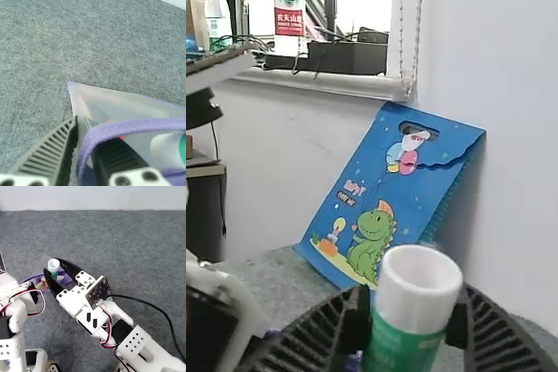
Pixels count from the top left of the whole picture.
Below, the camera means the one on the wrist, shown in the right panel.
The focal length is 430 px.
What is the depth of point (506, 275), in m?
0.55
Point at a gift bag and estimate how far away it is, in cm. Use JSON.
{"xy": [394, 205], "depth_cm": 55.6}
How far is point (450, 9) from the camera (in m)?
0.54
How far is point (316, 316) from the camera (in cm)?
10.6
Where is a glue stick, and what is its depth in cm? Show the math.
Position in the image: (404, 348)
Edge pixels: (371, 337), (435, 358)
Apparent span = √((435 − 371)² + (358 − 337)²) = 67 px
Physical span ≈ 1.8 cm
Distance = focal length × physical span ÷ apparent span = 430 × 1.8 ÷ 67 = 11.6 cm
